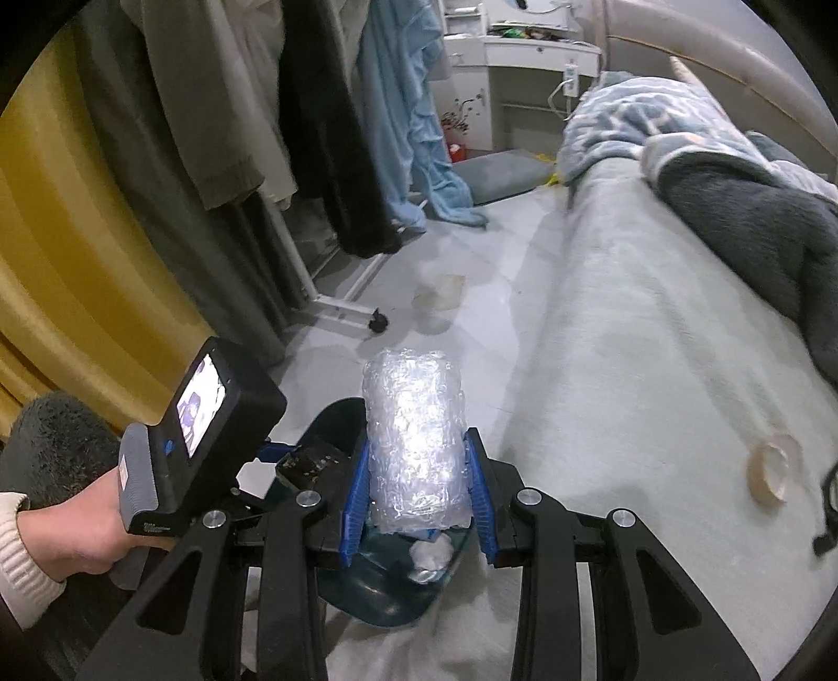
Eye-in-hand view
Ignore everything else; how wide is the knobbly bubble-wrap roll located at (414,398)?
0.032 m.
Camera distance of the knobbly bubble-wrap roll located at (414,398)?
0.111 m.
